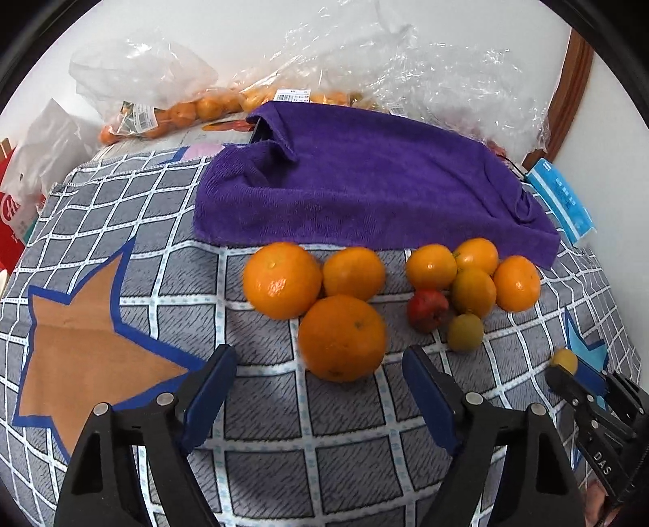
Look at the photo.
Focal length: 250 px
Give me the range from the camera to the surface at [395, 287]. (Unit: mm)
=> 155 mm
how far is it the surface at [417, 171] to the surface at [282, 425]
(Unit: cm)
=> 26.6 cm
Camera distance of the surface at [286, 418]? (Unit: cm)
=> 10.0 cm
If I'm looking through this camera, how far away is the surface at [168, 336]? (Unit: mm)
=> 112 mm
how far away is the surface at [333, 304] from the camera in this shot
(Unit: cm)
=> 10.9 cm
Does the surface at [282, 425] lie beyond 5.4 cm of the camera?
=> yes
